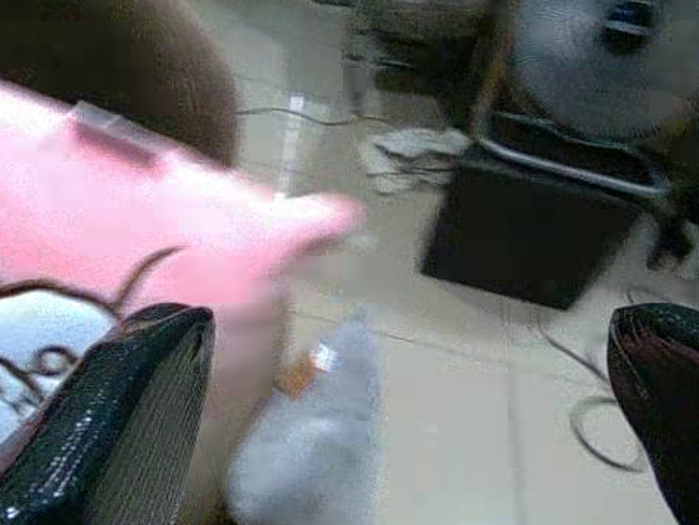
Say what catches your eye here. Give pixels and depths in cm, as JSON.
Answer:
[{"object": "grey bag", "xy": [309, 471], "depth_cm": 55.7}]

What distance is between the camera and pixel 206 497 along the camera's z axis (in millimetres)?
579

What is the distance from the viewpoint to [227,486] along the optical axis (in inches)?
21.92

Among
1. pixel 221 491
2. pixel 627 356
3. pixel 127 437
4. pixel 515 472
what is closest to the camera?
pixel 127 437

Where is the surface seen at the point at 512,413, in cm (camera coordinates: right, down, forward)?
(30.8, 28.7, 111.9)

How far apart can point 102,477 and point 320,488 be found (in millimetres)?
540

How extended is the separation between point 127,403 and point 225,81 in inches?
29.79

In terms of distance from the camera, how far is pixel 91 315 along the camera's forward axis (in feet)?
0.821

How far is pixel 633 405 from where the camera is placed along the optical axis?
9.6 cm

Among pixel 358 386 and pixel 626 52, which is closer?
pixel 358 386

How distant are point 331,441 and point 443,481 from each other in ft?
1.545

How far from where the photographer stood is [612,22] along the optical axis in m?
1.077

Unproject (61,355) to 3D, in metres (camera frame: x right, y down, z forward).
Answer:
(-0.117, 0.038, 0.244)

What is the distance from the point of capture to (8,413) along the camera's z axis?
24.0 cm

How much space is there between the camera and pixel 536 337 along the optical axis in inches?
51.00

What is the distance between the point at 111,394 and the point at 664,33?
1244mm

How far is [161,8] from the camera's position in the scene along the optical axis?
73.0 centimetres

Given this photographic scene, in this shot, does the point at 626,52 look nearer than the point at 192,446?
No
